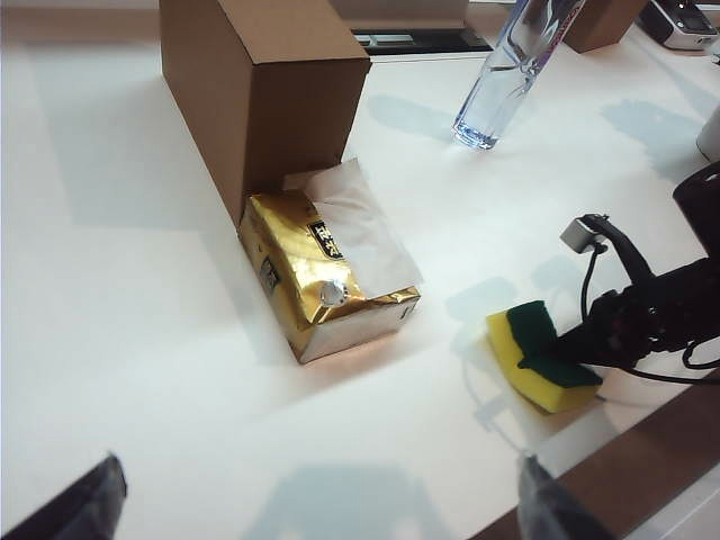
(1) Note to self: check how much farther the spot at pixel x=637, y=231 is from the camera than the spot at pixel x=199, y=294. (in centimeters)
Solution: 23.5 cm
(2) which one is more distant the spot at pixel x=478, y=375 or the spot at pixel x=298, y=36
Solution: the spot at pixel x=478, y=375
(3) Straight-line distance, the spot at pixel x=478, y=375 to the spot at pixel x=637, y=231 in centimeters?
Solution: 34.8 cm
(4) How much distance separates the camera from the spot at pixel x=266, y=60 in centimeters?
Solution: 33.6 cm
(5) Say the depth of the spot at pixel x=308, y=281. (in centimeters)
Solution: 38.3 cm
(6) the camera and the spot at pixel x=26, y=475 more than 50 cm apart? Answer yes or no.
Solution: no
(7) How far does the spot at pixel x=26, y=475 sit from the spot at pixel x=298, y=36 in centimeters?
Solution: 33.4 cm
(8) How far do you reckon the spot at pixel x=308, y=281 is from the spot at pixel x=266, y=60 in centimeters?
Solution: 15.5 cm
